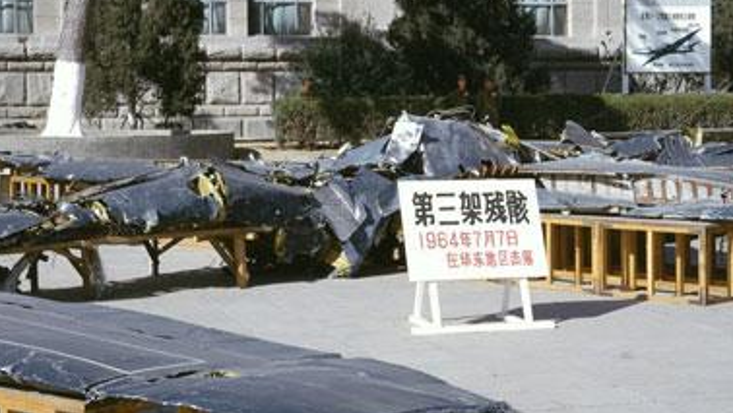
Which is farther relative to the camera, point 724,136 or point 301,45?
point 301,45

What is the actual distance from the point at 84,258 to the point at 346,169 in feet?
10.4

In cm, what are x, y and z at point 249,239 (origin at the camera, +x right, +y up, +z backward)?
(-114, -32, -1511)

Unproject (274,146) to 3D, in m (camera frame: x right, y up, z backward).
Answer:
(-1.87, 1.22, -31.54)

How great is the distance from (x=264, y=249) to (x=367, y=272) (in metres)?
1.10

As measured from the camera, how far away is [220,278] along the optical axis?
595 inches

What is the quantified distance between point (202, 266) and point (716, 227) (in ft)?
18.2

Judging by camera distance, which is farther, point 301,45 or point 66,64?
point 301,45

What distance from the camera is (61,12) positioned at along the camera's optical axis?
33.0m

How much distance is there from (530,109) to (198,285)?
59.0 ft

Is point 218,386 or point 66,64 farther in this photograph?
point 66,64

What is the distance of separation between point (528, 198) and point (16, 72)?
22391 mm

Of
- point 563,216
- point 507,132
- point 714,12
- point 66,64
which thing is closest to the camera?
point 563,216

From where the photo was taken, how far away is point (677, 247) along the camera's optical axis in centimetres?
1336

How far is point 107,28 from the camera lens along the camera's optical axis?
94.5 feet

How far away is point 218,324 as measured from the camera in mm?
12058

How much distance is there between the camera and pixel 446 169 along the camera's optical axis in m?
15.5

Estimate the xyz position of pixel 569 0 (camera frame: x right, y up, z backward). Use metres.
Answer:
(4.72, 4.79, -36.30)

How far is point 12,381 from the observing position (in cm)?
603

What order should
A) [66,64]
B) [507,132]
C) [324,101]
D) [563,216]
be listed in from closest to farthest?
[563,216] < [507,132] < [66,64] < [324,101]

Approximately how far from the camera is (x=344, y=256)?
15037 mm

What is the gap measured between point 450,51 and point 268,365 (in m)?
25.6

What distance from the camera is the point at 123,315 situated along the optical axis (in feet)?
24.5
